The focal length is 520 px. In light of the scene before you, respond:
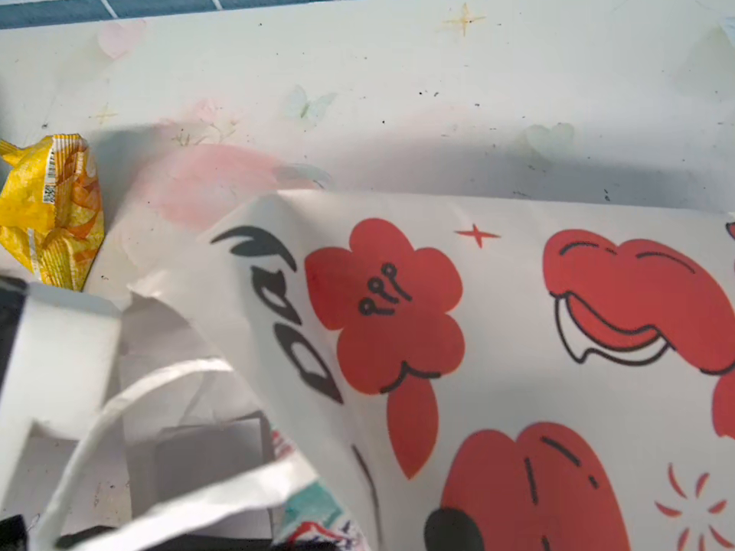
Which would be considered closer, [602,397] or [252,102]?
[602,397]

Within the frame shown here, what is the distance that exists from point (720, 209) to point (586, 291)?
0.232m

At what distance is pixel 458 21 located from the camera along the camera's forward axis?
441 mm

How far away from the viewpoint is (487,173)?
372mm

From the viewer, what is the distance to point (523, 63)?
0.408 metres

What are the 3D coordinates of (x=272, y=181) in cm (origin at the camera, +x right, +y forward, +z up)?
(-7.1, 40.7, 6.6)

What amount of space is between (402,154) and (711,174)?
0.207 m

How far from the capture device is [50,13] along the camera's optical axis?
1.881 ft

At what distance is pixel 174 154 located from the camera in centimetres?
44.0

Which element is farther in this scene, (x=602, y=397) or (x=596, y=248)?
(x=596, y=248)

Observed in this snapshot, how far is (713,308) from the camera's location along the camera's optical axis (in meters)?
0.165

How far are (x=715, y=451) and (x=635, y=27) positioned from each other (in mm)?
362

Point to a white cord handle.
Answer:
(172, 517)

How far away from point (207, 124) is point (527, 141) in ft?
0.856

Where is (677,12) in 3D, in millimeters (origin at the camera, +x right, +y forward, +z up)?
(236, 400, 186)

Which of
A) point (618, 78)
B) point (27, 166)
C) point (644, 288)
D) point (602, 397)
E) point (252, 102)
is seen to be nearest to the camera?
point (602, 397)

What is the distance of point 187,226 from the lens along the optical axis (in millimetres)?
404

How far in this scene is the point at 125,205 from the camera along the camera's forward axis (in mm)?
423
